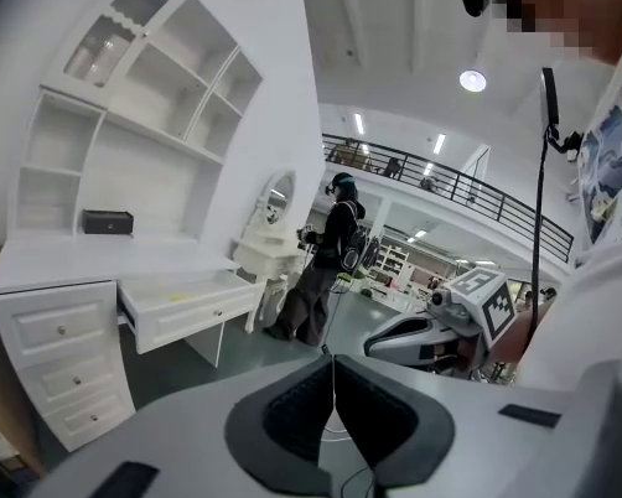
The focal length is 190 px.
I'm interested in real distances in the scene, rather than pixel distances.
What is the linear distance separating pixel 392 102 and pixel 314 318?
5.365 m

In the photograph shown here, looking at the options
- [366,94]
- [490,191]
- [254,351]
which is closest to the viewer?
[254,351]

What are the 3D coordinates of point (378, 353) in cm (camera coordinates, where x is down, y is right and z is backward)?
(11.7, 7.4, -18.0)

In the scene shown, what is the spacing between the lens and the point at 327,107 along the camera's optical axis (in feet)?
16.265

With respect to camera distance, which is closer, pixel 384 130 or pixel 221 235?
pixel 221 235

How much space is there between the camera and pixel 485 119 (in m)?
2.841

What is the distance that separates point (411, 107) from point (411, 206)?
2.692 metres

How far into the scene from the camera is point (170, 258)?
2.401 feet

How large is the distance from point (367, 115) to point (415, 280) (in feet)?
17.877

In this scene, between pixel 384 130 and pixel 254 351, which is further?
pixel 384 130

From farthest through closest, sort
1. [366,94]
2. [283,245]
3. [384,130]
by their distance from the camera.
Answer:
[384,130], [366,94], [283,245]

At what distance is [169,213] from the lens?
1.055 m

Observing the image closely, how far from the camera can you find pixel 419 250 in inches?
221.17

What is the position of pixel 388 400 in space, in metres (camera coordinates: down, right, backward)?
(0.058, 0.028, -0.054)

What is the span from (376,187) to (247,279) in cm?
355.8

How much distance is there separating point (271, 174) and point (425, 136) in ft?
16.550

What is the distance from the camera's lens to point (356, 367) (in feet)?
0.262

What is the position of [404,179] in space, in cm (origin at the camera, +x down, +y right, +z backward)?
(-176.4, 224.5, -411.7)

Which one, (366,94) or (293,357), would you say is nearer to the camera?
(293,357)

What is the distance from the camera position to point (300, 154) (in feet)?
6.814

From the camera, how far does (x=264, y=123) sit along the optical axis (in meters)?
1.413

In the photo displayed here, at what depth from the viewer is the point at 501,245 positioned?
10.026 ft

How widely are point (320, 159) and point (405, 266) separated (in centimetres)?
468.5
